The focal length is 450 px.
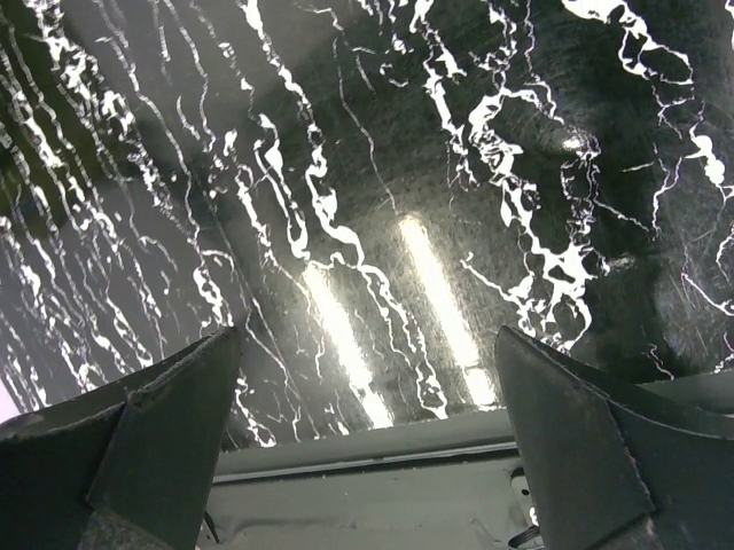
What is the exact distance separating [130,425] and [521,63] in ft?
0.936

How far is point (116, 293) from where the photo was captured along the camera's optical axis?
520 millimetres

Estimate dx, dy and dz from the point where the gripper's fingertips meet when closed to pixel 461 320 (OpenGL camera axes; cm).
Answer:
(7.0, -1.1, -19.4)

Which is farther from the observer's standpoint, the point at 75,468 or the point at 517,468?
the point at 517,468

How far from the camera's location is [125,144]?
1.453 ft

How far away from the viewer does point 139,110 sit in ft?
1.381

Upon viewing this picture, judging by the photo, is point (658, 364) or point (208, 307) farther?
point (208, 307)

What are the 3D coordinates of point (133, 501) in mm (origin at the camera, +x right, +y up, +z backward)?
(-45, -42, -83)

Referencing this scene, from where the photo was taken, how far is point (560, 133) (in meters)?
0.277

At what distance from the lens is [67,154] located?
0.485m

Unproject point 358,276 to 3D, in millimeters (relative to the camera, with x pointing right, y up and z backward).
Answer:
(-11, 3, -370)

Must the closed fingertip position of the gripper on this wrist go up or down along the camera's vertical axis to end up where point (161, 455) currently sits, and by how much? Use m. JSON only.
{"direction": "down", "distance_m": 0.018}

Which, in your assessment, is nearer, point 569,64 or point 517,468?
point 569,64

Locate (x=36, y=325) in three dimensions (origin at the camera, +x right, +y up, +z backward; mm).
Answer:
(-471, -65, -623)

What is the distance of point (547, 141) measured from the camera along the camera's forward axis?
0.923 feet

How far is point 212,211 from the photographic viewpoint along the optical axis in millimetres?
418

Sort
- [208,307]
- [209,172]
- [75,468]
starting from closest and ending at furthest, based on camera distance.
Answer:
[75,468] < [209,172] < [208,307]

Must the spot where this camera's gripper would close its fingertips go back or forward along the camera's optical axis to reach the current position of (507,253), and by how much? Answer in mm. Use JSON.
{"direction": "forward", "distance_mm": 163}

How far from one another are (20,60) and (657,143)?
601mm

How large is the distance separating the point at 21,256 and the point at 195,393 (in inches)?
25.00

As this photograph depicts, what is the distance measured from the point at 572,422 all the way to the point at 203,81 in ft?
1.297

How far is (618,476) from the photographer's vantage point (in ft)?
0.252

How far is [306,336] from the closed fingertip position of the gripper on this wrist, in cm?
27.3

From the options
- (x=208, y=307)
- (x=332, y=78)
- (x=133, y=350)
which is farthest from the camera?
(x=133, y=350)

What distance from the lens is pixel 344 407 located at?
42.0cm

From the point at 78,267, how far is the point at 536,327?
52.2 cm

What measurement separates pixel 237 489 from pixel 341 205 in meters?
0.377
